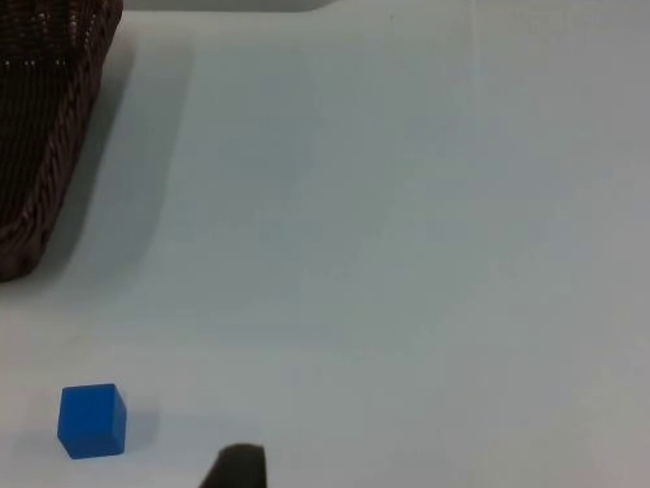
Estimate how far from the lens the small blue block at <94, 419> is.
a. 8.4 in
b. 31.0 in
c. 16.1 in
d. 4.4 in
c
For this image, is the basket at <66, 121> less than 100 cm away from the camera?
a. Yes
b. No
a
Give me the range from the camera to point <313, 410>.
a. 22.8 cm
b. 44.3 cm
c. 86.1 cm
b
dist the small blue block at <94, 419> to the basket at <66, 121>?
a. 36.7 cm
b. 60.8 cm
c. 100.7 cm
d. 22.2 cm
d
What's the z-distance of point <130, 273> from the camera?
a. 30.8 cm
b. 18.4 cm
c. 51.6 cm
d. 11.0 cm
c
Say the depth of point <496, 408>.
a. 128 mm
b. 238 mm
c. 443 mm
c
